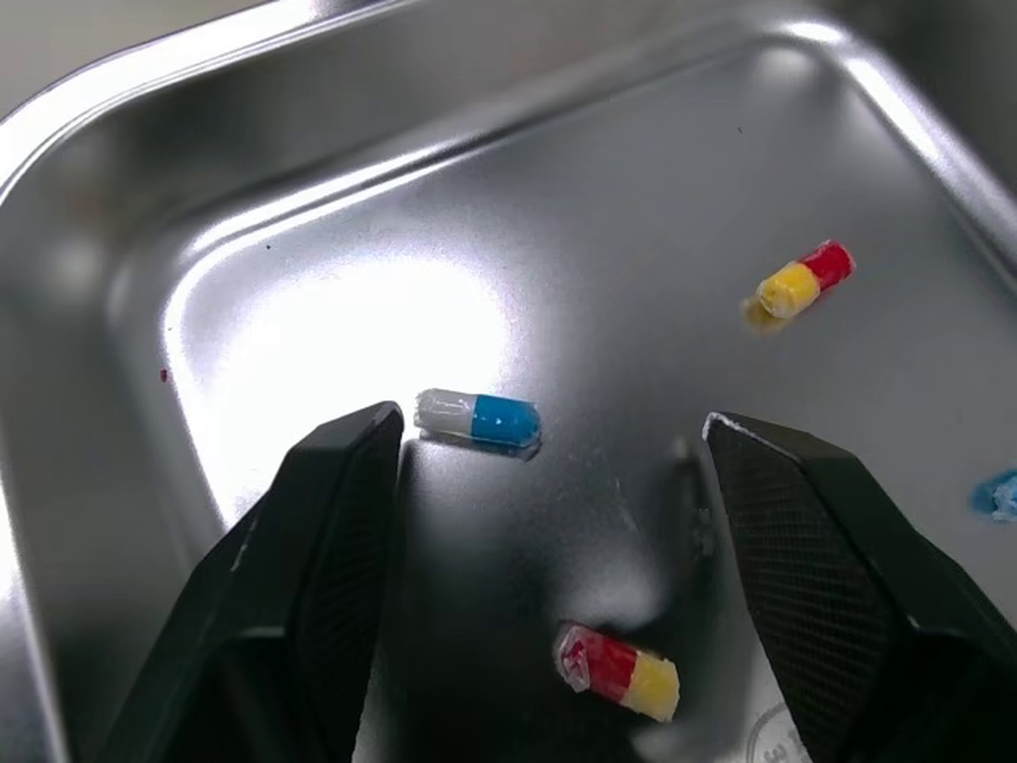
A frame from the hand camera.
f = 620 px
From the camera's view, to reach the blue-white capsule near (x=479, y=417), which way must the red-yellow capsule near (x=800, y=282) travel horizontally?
Left

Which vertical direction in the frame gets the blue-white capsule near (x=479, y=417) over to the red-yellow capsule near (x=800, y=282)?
Up

